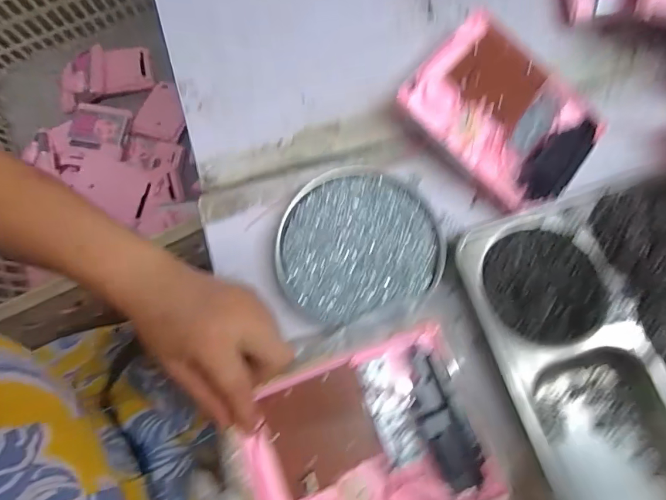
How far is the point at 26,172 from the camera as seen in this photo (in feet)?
1.141

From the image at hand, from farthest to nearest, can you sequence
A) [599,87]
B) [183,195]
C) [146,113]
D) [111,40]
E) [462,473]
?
1. [111,40]
2. [146,113]
3. [183,195]
4. [599,87]
5. [462,473]

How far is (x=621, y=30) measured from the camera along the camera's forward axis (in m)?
0.388

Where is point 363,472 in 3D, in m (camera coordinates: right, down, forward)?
(0.023, 0.162, 0.303)

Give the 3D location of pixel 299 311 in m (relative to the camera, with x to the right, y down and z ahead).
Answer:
(-0.027, 0.051, 0.346)

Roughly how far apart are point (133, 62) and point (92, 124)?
0.200 m

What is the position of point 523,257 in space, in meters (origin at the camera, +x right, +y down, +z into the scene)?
(0.154, 0.006, 0.326)

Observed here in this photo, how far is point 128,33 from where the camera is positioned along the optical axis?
1.231 metres

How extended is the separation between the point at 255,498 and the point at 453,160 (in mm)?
301

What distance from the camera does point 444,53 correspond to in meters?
0.370

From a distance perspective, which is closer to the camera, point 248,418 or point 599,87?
point 248,418

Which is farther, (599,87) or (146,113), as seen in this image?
(146,113)

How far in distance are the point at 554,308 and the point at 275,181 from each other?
0.259 m

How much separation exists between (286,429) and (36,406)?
0.498ft

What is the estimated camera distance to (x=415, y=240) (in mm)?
351

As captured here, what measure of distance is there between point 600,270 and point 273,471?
11.48 inches

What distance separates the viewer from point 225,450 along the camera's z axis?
0.990 feet

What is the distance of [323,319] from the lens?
34.4 cm

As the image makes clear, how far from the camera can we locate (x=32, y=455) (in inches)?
8.39

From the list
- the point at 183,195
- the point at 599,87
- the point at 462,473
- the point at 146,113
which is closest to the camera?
the point at 462,473

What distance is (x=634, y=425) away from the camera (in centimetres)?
31.4

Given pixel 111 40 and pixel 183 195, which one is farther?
pixel 111 40

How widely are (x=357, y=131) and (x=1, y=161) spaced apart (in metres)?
0.285
